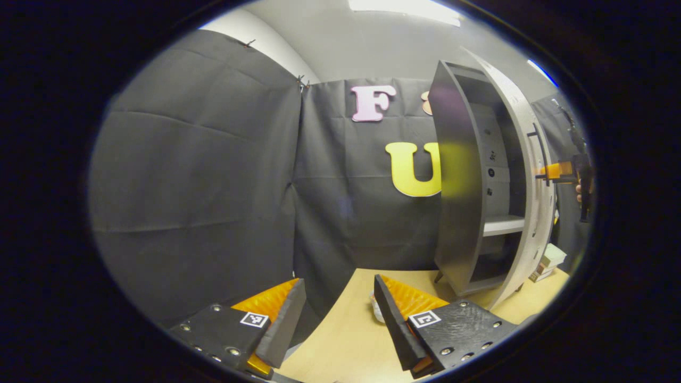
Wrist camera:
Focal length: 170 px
> Of the two, the spot at pixel (x=403, y=73) and the spot at pixel (x=444, y=172), which one is farther back?
the spot at pixel (x=403, y=73)
> Estimate how far from the lens the spot at pixel (x=315, y=183) is.
~95.8 cm
> Which would the camera see as farther away: the spot at pixel (x=252, y=136) or the spot at pixel (x=313, y=216)?
the spot at pixel (x=313, y=216)
> What's the depth of the spot at pixel (x=248, y=186) in this frame?
~70.3 cm
> Determine the distance from the spot at pixel (x=239, y=78) to the spot at pixel (x=444, y=172).
~112.0 cm
